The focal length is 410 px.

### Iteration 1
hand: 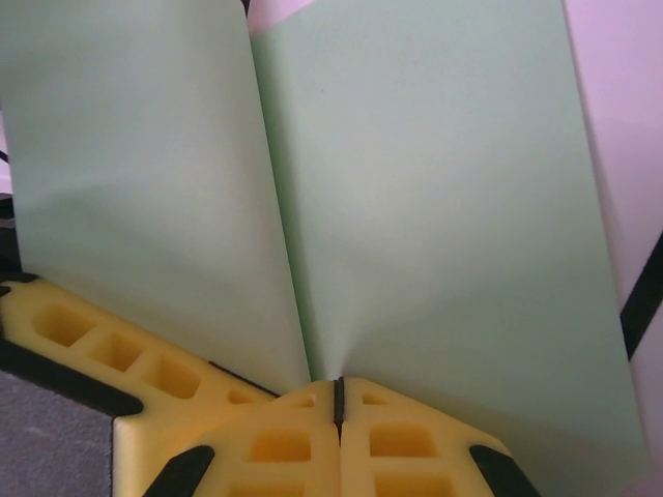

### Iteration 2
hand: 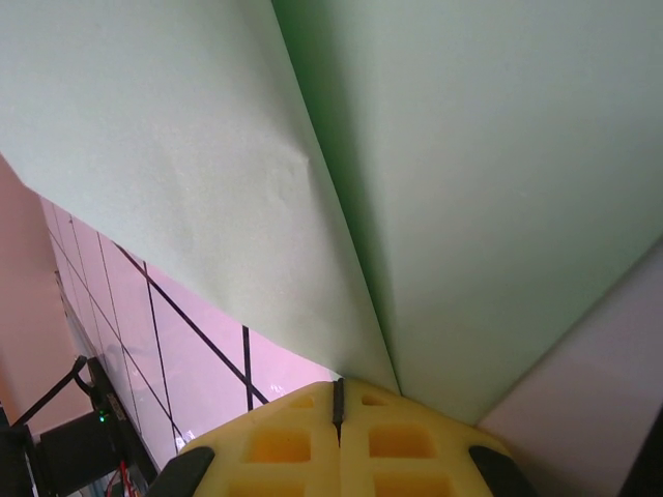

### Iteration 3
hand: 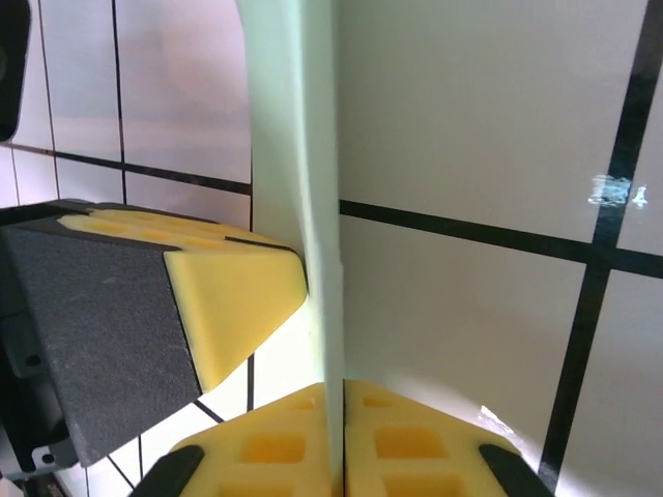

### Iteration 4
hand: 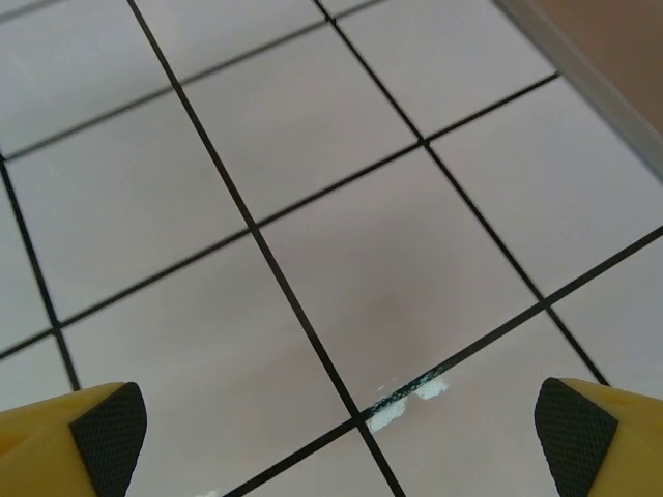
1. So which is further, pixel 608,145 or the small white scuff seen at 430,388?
pixel 608,145
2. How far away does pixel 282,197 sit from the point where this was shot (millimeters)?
208 millimetres
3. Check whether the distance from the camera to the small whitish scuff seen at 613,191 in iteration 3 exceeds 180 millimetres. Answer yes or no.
no
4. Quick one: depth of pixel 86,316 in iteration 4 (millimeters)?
188 millimetres
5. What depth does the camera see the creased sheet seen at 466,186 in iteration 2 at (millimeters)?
60 millimetres
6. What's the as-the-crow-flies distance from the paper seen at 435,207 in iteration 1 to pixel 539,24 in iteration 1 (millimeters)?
34 millimetres
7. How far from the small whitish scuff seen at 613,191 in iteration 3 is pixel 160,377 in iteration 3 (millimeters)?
101 millimetres
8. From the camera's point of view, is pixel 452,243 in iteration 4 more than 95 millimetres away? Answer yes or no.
yes
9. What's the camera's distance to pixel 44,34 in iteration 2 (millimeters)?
78 millimetres
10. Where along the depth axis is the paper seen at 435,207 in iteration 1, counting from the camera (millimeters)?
78 millimetres
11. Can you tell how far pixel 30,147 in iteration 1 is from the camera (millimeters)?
85 millimetres
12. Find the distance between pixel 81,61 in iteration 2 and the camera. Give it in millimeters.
79 millimetres
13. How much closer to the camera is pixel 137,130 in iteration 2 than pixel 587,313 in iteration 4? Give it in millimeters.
106 millimetres
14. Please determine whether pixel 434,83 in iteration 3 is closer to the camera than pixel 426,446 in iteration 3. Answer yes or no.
no
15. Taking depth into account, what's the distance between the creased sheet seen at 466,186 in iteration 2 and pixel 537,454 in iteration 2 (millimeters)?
42 millimetres
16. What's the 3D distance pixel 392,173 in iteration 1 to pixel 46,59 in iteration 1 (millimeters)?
75 millimetres
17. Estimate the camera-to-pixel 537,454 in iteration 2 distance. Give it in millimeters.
62 millimetres
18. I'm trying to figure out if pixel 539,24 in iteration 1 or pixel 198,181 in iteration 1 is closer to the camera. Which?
pixel 539,24 in iteration 1
